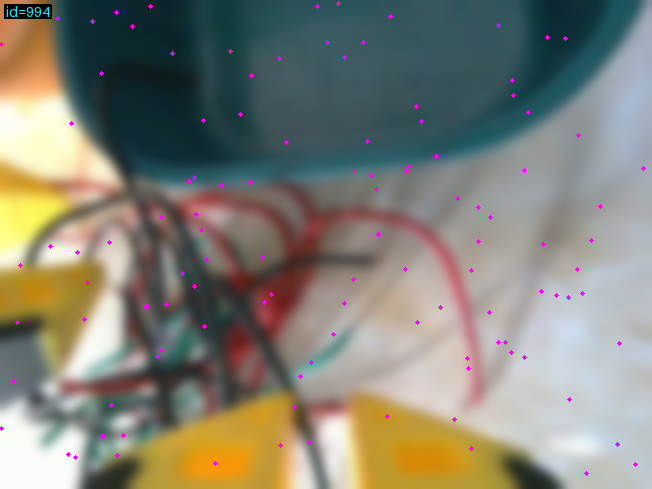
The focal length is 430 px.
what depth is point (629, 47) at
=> ~0.146 m
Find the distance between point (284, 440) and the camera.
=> ~0.070 m
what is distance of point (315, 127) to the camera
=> ~0.175 m
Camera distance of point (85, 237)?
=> ~0.217 m
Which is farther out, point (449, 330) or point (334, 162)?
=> point (449, 330)
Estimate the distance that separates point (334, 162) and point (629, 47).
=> ~0.116 m
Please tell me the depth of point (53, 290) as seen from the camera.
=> ~0.135 m
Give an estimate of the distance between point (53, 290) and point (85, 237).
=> ~0.091 m
